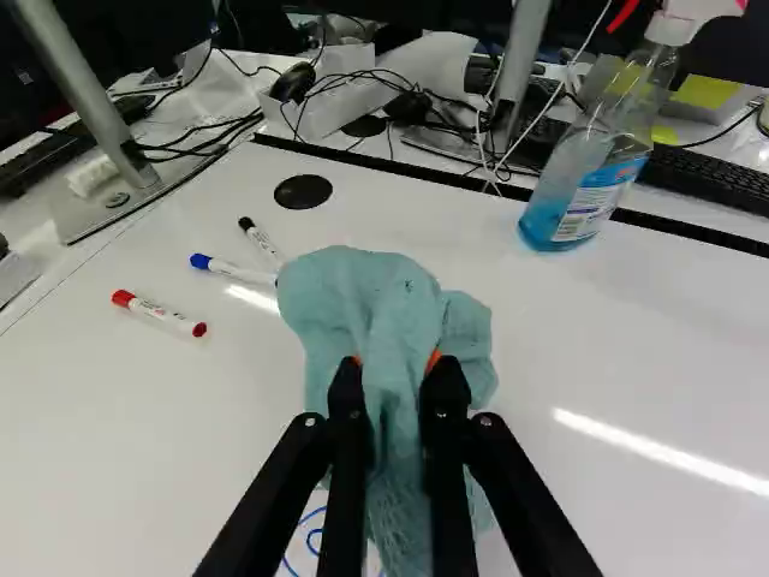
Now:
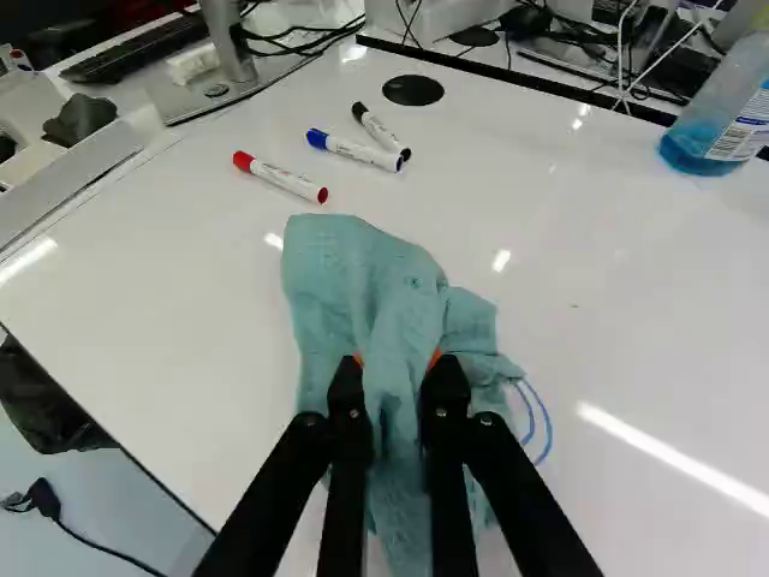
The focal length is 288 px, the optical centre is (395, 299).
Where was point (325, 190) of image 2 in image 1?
[201, 325]
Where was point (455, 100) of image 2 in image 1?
[344, 197]
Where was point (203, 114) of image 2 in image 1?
[105, 227]
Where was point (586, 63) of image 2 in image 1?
[459, 147]
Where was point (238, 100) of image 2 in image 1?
[141, 207]
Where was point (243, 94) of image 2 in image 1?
[145, 200]
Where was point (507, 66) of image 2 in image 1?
[390, 157]
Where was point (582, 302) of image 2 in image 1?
hidden
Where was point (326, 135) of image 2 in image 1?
[209, 258]
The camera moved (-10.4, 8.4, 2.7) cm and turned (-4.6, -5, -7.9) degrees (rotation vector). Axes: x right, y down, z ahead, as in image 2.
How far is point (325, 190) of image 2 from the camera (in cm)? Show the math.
Same point in image 1: (201, 325)
Lens distortion: small
Without the rotation = (201, 325) rotated by (4.6, 5, 7.9) degrees = (236, 277)
Parallax in x = 236 − 325 = -89 px
Pixels from centre = 236 − 395 = -159 px
Depth = (focal length × move right − pixels from centre × move ahead) ÷ parallax = (288 × (-10.4) − (-159) × 2.7) ÷ (-89) = (-2995.2 − (-429.3)) ÷ (-89) = -2565.9 ÷ (-89) = 28.8 cm
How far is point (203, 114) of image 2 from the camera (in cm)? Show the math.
Same point in image 1: (105, 227)
Lens distortion: small
Without the rotation = (105, 227) rotated by (4.6, 5, 7.9) degrees = (158, 173)
Parallax in y = 173 − 114 = 59 px
Pixels from centre = 173 − 299 = -126 px
Depth = (focal length × move down − pixels from centre × move ahead) ÷ parallax = (288 × 8.4 − (-126) × 2.7) ÷ 59 = (2419.2 − (-340.2)) ÷ 59 = 2759.4 ÷ 59 = 46.8 cm
